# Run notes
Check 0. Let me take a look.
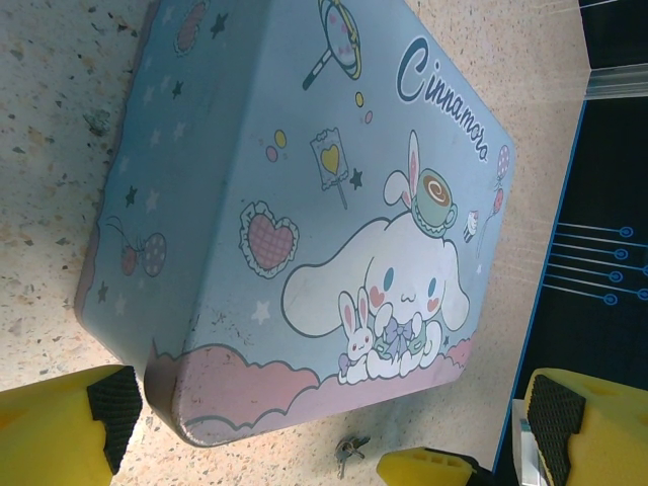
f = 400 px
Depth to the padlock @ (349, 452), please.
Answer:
approximately 28.0 centimeters
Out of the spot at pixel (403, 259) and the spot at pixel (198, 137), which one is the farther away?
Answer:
the spot at pixel (403, 259)
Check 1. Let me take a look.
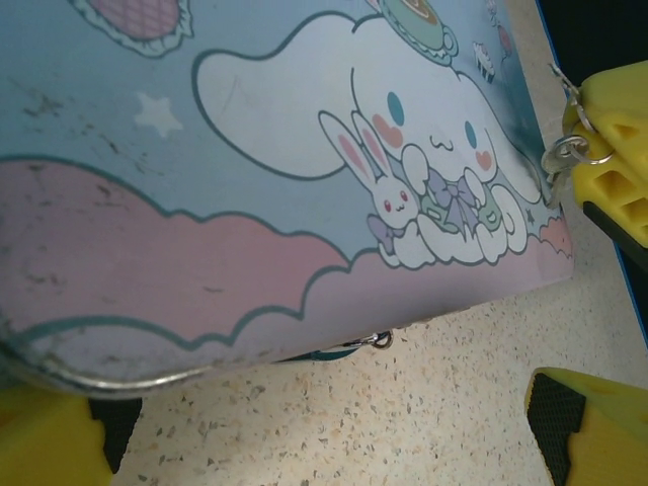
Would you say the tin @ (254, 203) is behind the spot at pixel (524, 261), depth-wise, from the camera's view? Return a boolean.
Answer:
false
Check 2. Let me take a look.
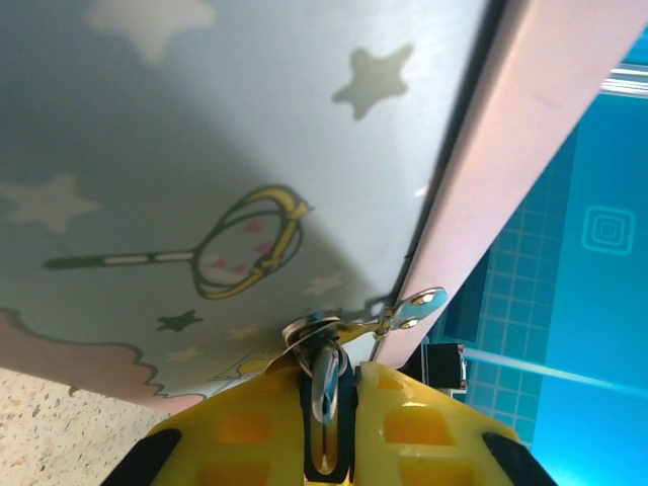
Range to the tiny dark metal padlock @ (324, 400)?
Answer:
approximately 6.0 centimeters
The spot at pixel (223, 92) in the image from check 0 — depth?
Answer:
approximately 9.2 centimeters
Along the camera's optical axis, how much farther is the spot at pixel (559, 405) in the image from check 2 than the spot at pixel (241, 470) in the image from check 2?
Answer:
approximately 56.1 centimeters
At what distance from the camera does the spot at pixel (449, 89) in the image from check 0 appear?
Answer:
approximately 14.3 centimeters
